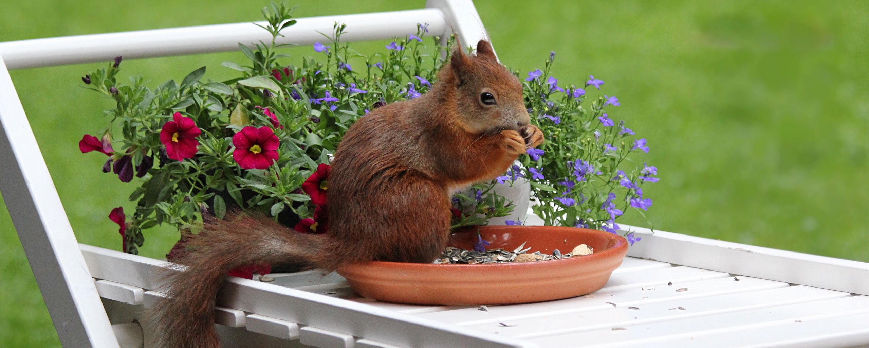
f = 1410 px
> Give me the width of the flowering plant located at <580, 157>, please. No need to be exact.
18cm
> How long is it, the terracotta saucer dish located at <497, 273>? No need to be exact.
21cm
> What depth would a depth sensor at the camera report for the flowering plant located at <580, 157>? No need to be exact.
127cm
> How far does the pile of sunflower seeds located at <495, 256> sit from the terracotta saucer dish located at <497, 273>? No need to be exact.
12cm
